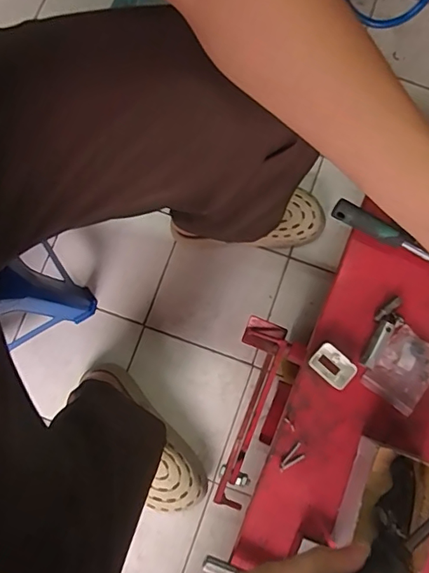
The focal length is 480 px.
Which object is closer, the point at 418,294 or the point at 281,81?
the point at 281,81

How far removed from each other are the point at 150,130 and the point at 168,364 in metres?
0.526

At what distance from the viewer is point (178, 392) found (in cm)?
82.2

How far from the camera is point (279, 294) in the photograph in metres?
0.843

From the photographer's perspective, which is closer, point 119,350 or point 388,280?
point 388,280

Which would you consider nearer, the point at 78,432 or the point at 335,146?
the point at 335,146

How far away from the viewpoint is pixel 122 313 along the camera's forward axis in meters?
0.838

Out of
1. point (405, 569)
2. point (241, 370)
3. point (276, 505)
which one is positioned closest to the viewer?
point (405, 569)

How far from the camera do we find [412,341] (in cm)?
64.1

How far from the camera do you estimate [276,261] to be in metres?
0.850

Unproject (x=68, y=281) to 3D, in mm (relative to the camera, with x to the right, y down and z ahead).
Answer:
(-238, -9, 799)

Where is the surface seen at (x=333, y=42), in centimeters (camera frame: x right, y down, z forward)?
(6.9, -14.1, 27.1)

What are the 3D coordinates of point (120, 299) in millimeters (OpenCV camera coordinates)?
(-163, 23, 842)

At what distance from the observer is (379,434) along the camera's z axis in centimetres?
63.1

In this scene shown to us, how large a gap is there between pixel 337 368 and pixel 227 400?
0.240 m

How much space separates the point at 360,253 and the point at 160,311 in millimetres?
354

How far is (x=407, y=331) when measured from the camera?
0.641 metres

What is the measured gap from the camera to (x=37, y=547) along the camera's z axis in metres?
0.391

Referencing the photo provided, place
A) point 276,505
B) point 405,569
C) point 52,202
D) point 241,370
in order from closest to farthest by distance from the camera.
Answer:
point 405,569, point 52,202, point 276,505, point 241,370

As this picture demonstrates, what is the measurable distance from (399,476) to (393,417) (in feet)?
0.237

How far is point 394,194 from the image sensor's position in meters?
0.317

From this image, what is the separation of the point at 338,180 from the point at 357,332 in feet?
1.043

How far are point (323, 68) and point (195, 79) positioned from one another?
0.097 m
